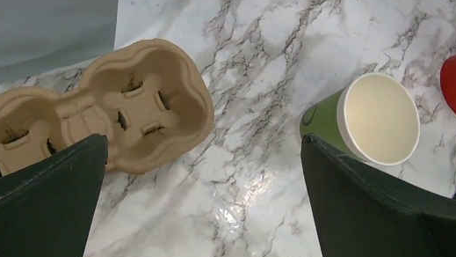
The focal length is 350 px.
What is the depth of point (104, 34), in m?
0.309
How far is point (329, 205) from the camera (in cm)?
11.2
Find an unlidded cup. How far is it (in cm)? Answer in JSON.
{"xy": [368, 120], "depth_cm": 32.4}
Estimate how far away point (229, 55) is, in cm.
40.9
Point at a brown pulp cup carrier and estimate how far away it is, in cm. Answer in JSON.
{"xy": [141, 96], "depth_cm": 33.5}
